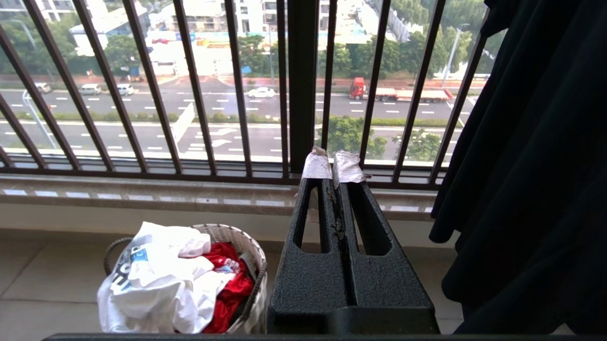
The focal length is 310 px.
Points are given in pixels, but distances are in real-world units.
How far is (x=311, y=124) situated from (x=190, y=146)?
0.43 meters

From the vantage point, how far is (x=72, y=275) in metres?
1.09

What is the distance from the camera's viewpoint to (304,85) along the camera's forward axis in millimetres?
893

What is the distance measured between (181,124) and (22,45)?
45.4cm

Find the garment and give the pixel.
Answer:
[161, 277]

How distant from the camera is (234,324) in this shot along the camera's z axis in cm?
65.7

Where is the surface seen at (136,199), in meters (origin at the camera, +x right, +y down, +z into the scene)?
(-0.577, 0.094, 1.062)

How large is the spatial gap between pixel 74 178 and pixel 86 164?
0.08 meters

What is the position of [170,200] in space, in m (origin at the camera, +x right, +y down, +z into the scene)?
(-0.459, 0.095, 1.061)

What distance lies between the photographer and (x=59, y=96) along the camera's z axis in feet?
3.12

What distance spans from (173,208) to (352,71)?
2.484 ft

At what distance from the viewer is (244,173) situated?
108.4 cm

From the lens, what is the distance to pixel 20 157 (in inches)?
43.35

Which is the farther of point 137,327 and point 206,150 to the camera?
point 206,150

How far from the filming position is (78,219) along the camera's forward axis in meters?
1.16

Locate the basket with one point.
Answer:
(253,257)

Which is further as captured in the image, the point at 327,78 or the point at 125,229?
the point at 125,229

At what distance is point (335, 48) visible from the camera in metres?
0.81
